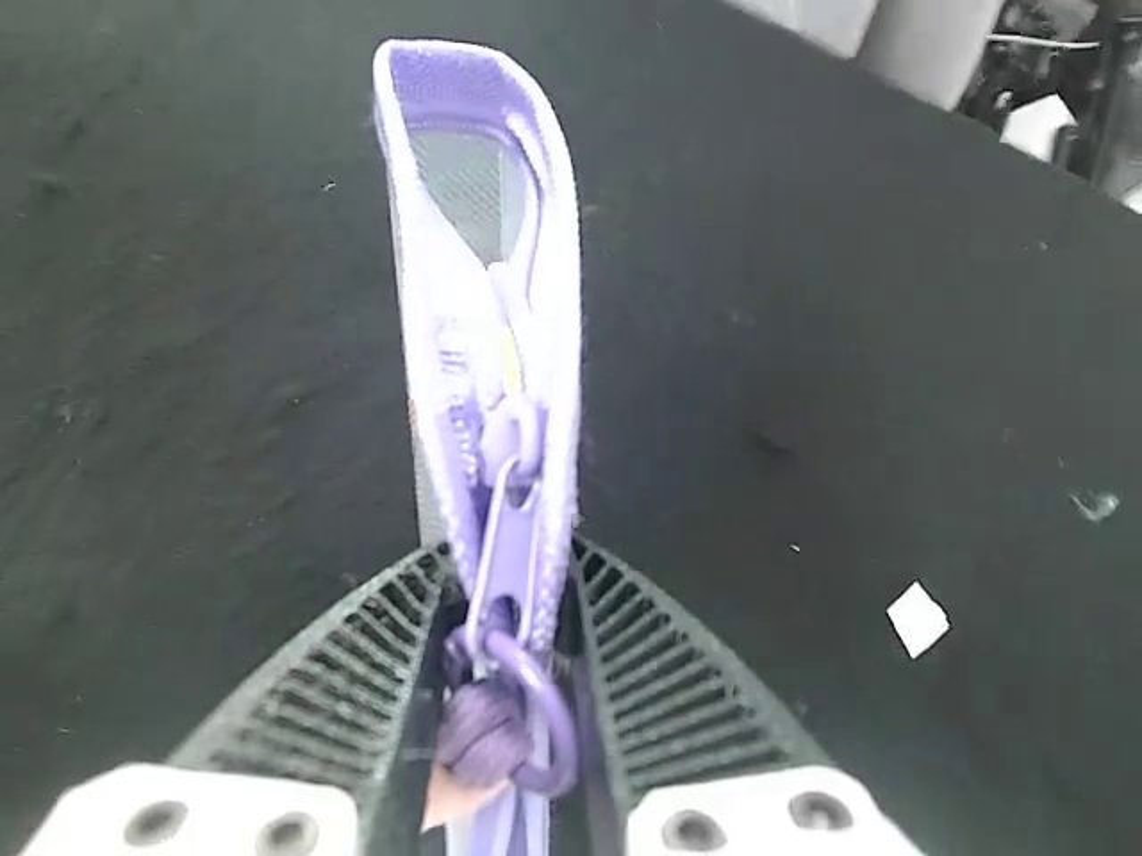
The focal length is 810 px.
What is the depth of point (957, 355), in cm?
38.7
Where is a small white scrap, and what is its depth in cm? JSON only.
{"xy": [918, 621], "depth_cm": 34.6}
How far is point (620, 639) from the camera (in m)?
0.11
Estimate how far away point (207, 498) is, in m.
0.33
